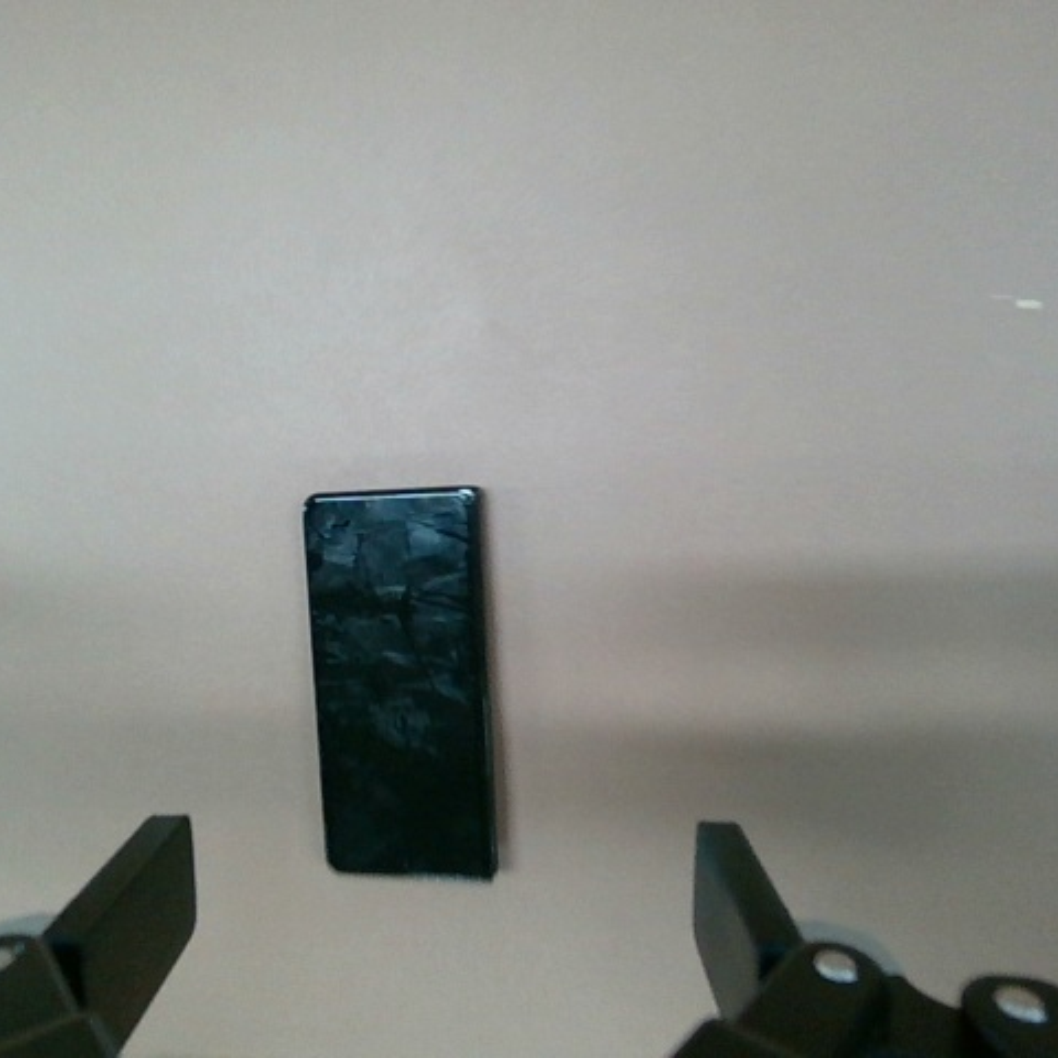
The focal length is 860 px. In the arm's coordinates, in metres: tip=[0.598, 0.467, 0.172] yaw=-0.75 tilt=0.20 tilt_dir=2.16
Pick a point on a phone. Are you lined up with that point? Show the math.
Phone: at (393, 556)
Going straight down, the gripper lands at: (565, 652)
Error right in the image ≈ -0.067 m
Error up in the image ≈ 0.038 m
Image right, in the arm's axes = (cos(yaw), sin(yaw)) = (cos(-0.75), sin(-0.75)) = (0.732, -0.682)
Image up, in the arm's axes = (-sin(yaw), cos(yaw)) = (0.682, 0.732)
Move = error right × image right + error up × image up = -0.067 × (0.732, -0.682) + 0.038 × (0.682, 0.732) = (-0.023, 0.074) m
New position = tip + move = (0.598, 0.467) + (-0.023, 0.074) = (0.575, 0.541) m
Distance to move = √((-0.023)² + 0.074²) = 0.077 m
Lined up (within 0.02 m)? 0.077 ≥ 0.02, so no
